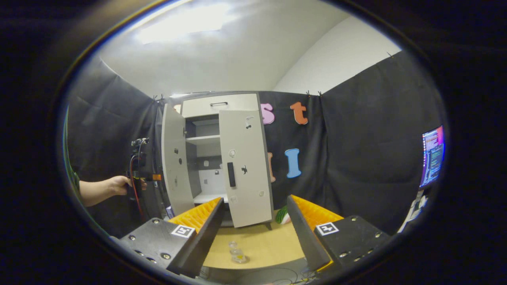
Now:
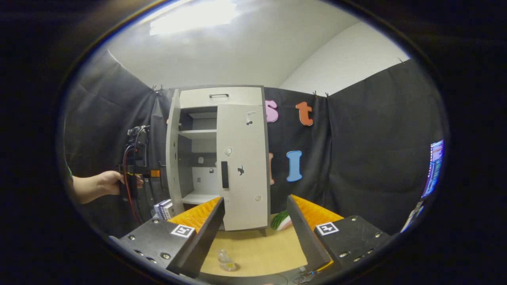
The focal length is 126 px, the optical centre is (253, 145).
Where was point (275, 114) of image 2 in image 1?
[272, 116]
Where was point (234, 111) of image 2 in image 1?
[234, 117]
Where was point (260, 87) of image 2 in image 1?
[256, 93]
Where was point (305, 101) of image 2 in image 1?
[299, 102]
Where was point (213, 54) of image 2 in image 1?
[207, 60]
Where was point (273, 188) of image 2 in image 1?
[274, 185]
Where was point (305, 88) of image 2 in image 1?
[298, 89]
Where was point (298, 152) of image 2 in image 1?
[296, 150]
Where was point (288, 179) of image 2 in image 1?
[288, 175]
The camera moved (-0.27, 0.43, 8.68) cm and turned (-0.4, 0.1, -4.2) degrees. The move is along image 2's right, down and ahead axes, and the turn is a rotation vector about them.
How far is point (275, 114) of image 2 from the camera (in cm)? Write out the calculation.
In image 1: (272, 116)
Lens distortion: too large to triangulate
Depth by eye: about 109.4 cm
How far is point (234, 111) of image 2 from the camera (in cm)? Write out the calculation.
In image 1: (234, 117)
Lens distortion: too large to triangulate
Depth by eye: about 66.9 cm
